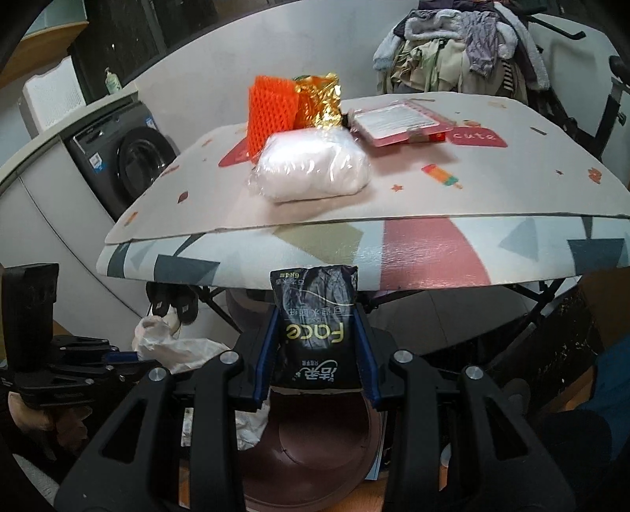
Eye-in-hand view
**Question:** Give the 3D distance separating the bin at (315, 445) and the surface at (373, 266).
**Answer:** approx. 43.1 centimeters

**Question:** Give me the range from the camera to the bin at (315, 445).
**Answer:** approx. 37.6 centimeters

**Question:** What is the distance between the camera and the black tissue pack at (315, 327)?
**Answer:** approx. 11.0 centimeters

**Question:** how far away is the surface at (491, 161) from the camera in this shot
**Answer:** approx. 21.9 centimeters

